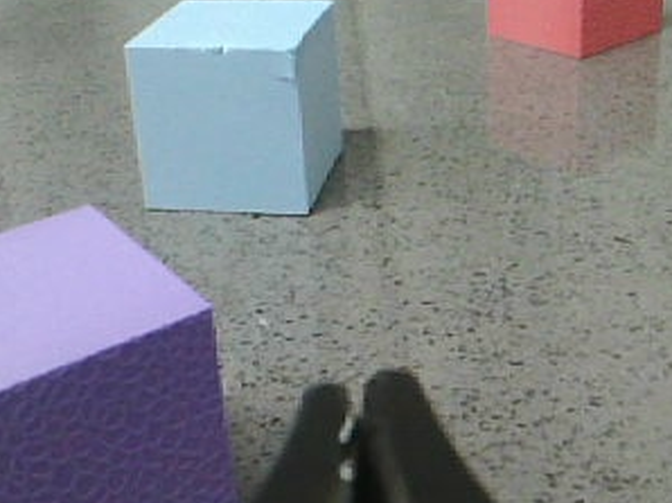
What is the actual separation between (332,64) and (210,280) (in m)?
0.108

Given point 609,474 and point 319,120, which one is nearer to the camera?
point 609,474

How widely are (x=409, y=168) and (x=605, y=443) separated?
173 millimetres

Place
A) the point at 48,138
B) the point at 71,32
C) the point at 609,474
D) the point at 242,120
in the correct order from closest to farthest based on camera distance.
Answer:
the point at 609,474 → the point at 242,120 → the point at 48,138 → the point at 71,32

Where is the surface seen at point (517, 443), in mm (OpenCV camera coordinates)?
(43, 45, 267)

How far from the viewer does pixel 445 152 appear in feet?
1.400

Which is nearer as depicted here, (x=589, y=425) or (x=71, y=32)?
(x=589, y=425)

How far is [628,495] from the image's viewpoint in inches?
9.83

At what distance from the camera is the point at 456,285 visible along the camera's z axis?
0.335 metres

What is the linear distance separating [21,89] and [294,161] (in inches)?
8.05

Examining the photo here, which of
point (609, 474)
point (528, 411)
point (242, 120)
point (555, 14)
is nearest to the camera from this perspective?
point (609, 474)

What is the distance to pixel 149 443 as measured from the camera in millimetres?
214

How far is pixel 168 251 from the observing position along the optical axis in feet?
1.206

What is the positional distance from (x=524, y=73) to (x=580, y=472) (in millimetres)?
279

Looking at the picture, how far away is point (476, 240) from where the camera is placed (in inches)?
14.19

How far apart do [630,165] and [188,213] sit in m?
0.161

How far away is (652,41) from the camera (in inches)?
20.85

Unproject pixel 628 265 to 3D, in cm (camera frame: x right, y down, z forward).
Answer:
(8.9, 0.4, 33.9)

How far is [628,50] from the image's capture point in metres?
0.518

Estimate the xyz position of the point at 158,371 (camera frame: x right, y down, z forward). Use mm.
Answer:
(-33, 22, 210)

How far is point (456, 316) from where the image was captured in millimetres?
319

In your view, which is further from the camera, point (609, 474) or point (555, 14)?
point (555, 14)

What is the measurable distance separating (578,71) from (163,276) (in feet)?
1.061
